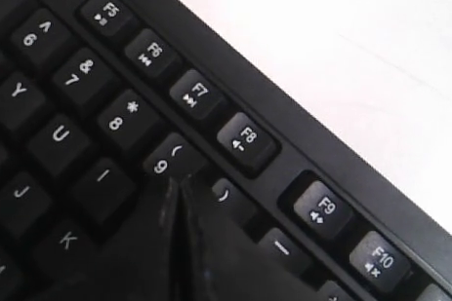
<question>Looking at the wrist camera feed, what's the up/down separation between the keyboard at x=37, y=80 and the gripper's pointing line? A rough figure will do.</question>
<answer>29 millimeters up</answer>
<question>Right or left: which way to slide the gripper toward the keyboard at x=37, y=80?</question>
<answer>left</answer>
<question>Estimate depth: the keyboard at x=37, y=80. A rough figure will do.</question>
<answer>146 millimeters</answer>
